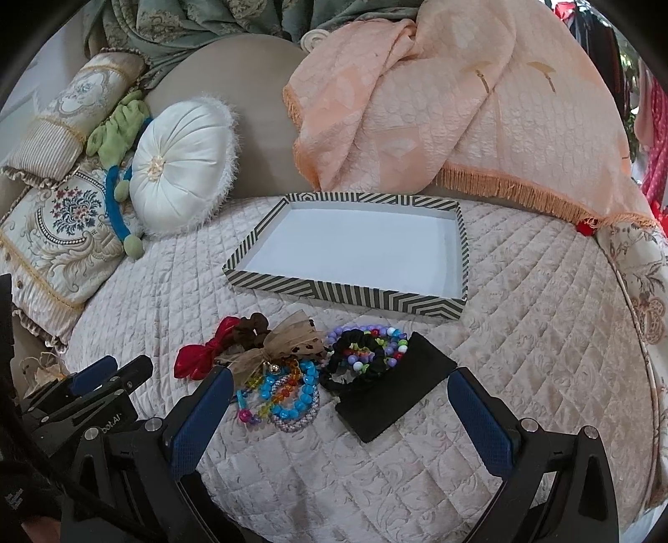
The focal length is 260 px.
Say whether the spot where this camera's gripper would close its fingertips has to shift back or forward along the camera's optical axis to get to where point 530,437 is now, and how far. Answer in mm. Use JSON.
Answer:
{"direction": "back", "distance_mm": 76}

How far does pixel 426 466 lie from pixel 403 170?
47.5 centimetres

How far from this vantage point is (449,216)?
0.405m

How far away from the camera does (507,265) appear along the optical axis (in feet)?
1.055

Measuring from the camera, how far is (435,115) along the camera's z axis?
0.357 metres

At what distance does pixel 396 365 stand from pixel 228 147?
1.852 feet

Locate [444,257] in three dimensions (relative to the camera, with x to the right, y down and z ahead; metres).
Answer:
(0.157, -0.057, 0.346)

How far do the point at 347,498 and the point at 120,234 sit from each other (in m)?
0.787

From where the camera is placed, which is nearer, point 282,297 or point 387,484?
point 387,484

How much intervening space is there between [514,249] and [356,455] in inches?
14.74

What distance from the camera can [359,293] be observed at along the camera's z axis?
0.953ft

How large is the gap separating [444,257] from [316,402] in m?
0.263

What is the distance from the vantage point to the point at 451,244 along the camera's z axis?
364mm

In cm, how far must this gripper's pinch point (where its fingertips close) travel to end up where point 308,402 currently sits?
11.9

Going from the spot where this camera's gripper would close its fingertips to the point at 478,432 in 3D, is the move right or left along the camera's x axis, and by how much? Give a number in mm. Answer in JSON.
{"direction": "right", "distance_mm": 51}

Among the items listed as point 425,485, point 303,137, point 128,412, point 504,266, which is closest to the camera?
point 128,412

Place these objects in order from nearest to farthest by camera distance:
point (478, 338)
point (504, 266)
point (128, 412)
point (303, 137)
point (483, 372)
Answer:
1. point (128, 412)
2. point (483, 372)
3. point (478, 338)
4. point (504, 266)
5. point (303, 137)

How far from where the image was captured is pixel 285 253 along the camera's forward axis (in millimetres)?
407

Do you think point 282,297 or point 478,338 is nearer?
point 478,338

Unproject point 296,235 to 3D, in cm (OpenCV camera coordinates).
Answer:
(-6.8, -10.7, 43.7)

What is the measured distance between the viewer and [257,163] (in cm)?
58.2

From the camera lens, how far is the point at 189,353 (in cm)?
27.3

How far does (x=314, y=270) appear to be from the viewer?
0.366 meters

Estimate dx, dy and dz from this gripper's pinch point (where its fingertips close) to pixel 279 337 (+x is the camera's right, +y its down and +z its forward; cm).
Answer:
(-5.7, 0.4, 12.1)

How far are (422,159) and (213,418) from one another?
0.493 meters

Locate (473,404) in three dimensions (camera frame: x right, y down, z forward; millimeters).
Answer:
(51, 40, 81)

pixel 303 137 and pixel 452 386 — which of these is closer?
pixel 452 386
